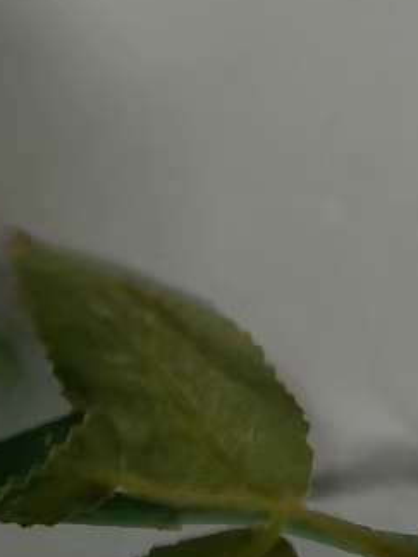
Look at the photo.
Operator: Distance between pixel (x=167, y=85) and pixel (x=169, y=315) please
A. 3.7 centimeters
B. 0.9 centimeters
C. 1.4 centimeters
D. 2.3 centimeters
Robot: A.
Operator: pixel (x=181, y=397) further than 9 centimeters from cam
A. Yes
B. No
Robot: A.
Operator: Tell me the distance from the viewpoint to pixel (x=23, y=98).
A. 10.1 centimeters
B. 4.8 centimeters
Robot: A.
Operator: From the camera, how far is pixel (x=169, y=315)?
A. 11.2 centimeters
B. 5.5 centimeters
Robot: A.
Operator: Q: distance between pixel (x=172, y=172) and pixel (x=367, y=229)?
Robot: 3.1 centimeters
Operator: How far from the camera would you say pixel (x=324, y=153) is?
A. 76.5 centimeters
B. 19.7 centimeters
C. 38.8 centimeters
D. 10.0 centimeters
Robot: D.
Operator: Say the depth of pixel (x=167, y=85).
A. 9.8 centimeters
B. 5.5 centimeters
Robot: A.
